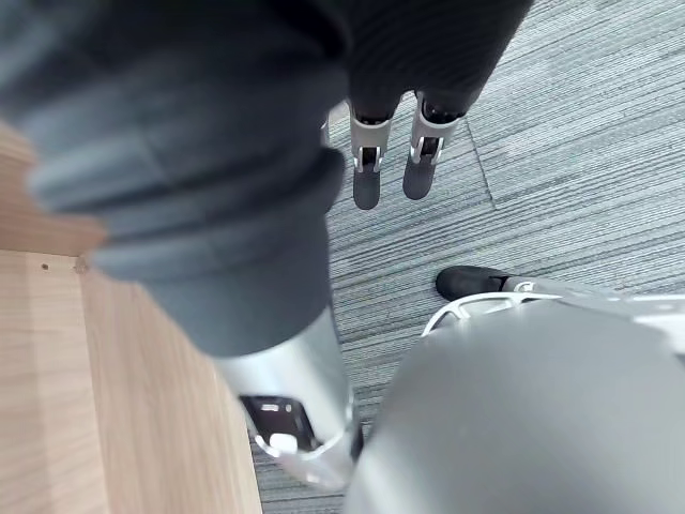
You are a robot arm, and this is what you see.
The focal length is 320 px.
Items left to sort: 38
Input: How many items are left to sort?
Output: There are 38 items left to sort.
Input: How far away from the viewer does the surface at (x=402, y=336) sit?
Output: 60.0 cm
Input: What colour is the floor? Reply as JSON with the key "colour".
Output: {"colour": "grey"}
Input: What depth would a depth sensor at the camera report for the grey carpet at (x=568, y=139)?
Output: 52.2 cm
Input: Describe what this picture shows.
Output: A close-up view of grey and black robot parts, including mechanical fingers, above a grey carpet with a light wooden surface on the left.
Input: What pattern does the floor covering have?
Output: It has a pattern of fine, uneven streaks or lines.
